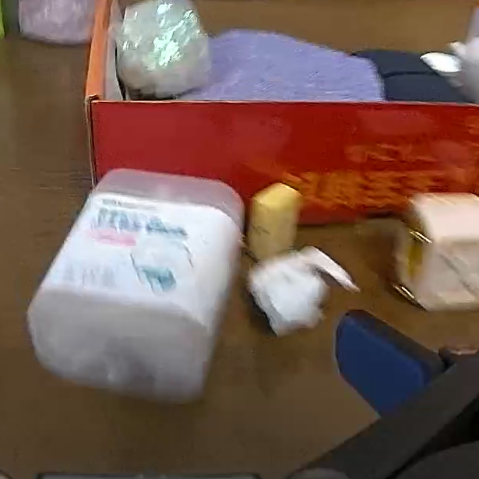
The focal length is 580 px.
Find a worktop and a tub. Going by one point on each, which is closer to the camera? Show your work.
Worktop: pixel (2, 150), depth: about 35.0 cm
Tub: pixel (139, 279), depth: about 19.2 cm
Compare the depths: 19.2 < 35.0
Closer to the camera: tub
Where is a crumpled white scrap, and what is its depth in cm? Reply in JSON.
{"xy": [290, 290], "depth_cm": 21.2}
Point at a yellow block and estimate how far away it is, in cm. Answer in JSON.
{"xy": [275, 216], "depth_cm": 24.9}
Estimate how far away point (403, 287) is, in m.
0.232
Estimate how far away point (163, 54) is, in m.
0.328
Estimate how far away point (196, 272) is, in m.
0.196
